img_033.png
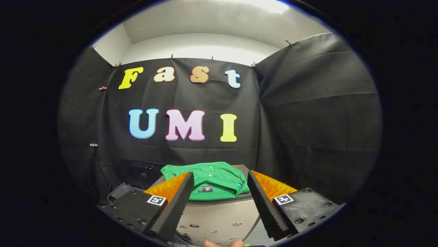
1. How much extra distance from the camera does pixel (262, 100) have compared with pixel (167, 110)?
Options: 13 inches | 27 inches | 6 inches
6 inches
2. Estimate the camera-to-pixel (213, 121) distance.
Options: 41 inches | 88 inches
41 inches
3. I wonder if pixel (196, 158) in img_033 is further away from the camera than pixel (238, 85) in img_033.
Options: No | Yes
No
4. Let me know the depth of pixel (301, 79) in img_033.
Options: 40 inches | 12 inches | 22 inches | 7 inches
22 inches
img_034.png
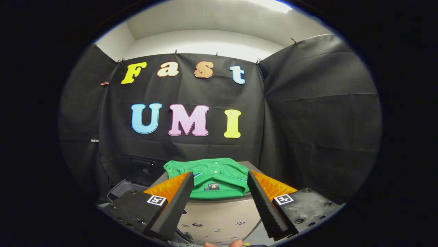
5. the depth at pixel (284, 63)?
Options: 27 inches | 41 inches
27 inches
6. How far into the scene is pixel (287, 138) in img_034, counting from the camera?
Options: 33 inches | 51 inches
33 inches
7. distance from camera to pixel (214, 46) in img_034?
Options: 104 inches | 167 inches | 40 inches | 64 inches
40 inches
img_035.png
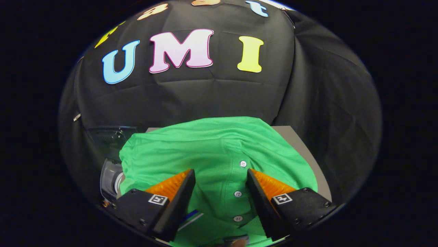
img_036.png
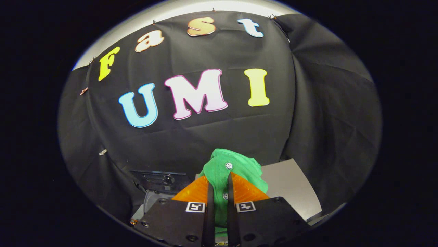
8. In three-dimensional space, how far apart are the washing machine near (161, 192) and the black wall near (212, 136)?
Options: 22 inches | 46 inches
22 inches
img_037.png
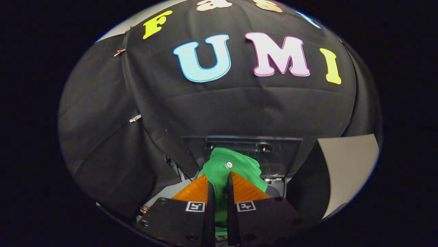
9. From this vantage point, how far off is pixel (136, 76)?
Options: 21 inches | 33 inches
21 inches
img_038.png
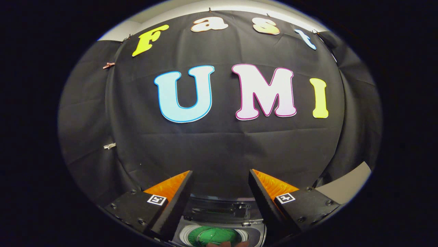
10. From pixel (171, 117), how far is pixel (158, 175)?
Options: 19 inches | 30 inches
19 inches
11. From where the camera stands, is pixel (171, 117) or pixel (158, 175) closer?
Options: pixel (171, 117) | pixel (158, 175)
pixel (171, 117)
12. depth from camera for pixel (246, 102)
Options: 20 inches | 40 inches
20 inches
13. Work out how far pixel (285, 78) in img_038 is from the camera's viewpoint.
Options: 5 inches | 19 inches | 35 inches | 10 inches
19 inches
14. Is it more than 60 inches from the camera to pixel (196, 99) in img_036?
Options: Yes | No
No
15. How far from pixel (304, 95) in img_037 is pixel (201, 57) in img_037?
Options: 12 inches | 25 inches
25 inches
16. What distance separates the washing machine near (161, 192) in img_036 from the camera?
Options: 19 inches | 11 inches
19 inches
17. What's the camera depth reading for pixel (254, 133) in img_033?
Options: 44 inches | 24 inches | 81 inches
44 inches
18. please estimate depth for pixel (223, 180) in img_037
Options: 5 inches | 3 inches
5 inches
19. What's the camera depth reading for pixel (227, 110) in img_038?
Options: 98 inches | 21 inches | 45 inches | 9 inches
21 inches
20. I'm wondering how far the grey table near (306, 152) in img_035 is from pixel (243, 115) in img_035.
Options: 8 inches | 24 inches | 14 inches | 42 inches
24 inches
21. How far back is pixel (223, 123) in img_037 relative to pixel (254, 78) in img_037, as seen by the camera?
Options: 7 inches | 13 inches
7 inches
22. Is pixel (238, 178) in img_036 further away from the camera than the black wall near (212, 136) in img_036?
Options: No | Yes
No
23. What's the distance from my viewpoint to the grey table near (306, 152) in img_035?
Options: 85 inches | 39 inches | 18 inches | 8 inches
8 inches
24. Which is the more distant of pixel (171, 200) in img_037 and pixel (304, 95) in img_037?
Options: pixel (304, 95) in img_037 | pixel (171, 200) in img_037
pixel (304, 95) in img_037
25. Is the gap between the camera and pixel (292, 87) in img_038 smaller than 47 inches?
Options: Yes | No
Yes
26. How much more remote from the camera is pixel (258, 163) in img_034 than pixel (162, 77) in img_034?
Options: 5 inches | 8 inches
8 inches
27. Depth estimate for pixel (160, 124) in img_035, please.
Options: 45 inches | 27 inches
27 inches
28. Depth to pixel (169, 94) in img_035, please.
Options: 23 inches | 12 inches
23 inches
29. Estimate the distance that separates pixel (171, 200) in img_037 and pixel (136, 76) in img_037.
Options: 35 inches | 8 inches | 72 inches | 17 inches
35 inches
